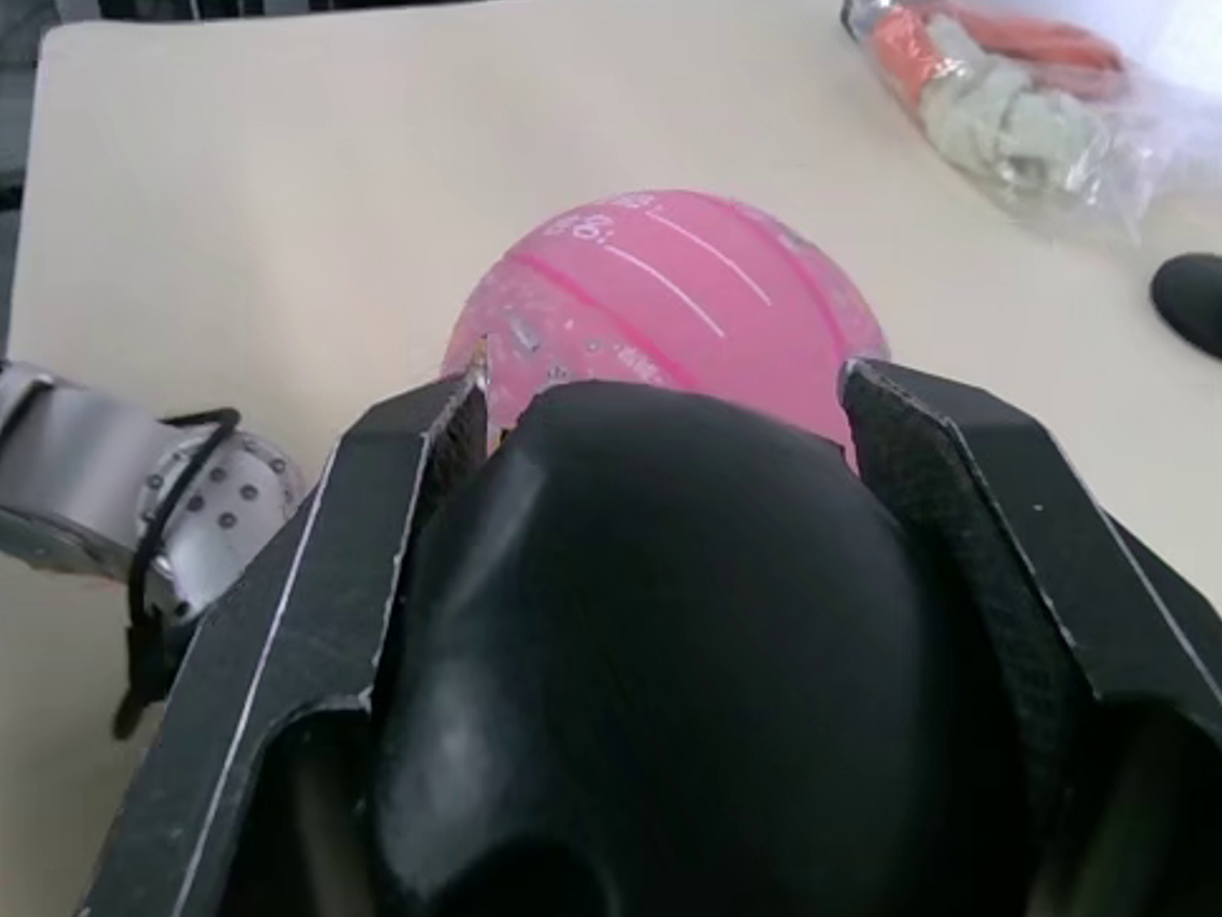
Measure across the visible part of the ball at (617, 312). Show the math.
Actual size ~ 14.9 cm
Opposite edges: (466, 304), (879, 327)
Size in the image = sqrt((879 - 466)**2 + (327 - 304)**2) = 414 px
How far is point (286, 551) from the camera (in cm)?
6.7
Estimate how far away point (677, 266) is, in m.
0.32
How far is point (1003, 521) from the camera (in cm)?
6.4
